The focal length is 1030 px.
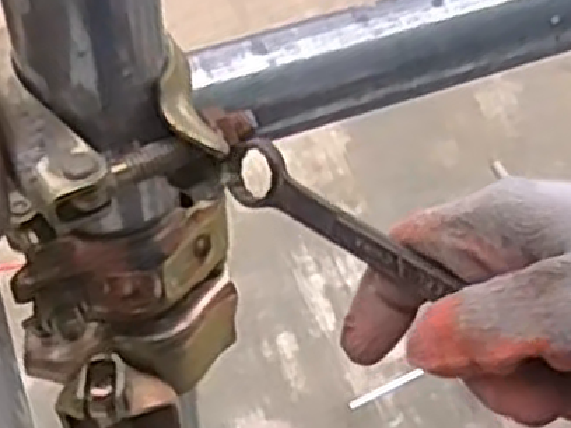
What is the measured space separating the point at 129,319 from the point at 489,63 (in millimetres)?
195

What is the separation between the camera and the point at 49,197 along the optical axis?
1.006 ft

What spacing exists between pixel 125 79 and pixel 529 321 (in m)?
0.141

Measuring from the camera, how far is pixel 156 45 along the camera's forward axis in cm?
31.8

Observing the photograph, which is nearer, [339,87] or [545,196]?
[545,196]

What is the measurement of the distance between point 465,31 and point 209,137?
168mm

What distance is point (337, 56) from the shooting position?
1.438 feet

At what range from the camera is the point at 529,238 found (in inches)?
11.72

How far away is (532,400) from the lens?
30.6 cm

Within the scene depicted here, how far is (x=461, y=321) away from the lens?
0.997ft

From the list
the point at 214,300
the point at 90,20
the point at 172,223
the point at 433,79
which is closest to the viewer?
the point at 90,20

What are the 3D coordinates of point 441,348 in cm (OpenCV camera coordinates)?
(4.8, 4.1, 31.1)

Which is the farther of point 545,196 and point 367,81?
point 367,81

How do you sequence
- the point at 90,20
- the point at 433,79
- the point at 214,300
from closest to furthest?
the point at 90,20 → the point at 214,300 → the point at 433,79

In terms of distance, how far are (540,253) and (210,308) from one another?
153 millimetres

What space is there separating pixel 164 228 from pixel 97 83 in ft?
0.238

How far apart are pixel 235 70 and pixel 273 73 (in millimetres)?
16

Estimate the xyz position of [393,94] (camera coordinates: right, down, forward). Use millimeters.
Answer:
(47, -52, 448)

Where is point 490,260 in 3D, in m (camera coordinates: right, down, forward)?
(0.062, 0.014, 0.307)

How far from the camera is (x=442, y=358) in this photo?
31.1 centimetres

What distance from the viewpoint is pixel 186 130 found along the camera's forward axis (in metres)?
0.320

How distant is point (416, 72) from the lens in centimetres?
44.6

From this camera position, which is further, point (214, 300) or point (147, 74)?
point (214, 300)
